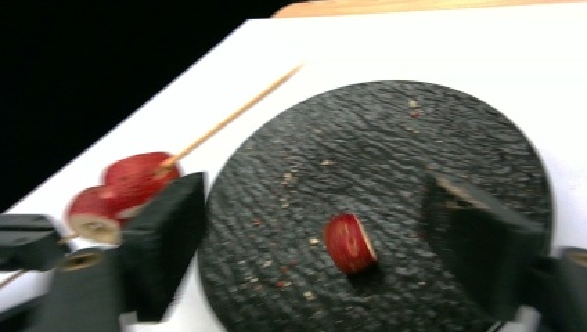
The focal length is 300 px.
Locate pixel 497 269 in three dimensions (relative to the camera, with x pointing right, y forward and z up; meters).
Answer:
(0.046, 0.066, -0.023)

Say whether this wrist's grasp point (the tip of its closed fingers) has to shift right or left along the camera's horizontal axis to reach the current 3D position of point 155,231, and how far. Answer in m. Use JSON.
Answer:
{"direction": "left", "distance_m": 0.040}

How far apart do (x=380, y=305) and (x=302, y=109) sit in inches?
6.61

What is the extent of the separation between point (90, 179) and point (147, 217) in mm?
401

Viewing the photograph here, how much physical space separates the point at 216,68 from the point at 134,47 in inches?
17.76

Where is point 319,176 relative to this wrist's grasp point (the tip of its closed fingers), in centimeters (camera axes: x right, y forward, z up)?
(1.0, 10.7, -0.1)

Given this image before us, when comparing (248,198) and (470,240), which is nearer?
(470,240)

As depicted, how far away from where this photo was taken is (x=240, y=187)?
23.6 cm

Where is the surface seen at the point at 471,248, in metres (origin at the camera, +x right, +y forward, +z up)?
(0.044, 0.074, -0.021)

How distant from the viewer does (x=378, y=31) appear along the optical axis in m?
0.347

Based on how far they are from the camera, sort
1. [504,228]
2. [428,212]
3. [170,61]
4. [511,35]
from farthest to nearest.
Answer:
1. [170,61]
2. [511,35]
3. [428,212]
4. [504,228]

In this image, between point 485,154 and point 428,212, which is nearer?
point 428,212

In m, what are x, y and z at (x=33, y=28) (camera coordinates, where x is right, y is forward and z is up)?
(-0.566, 0.654, 0.300)

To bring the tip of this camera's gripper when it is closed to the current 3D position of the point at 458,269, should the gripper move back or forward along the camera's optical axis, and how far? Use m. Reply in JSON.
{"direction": "back", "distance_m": 0.033}

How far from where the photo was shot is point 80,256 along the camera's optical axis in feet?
0.219

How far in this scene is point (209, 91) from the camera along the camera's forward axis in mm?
427

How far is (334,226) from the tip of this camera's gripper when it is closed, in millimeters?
50

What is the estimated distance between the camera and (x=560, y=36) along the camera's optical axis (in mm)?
229

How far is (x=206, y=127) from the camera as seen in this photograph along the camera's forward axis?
1.171ft

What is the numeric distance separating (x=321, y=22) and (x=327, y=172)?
0.295 meters

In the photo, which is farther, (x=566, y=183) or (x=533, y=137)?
(x=533, y=137)

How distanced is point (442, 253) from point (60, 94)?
897 mm

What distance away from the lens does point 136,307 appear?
0.225 feet

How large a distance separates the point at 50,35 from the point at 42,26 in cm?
1.9

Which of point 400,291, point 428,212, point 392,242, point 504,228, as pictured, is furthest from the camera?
point 392,242

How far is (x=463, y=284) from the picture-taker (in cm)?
7.8

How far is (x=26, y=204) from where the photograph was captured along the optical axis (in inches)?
17.01
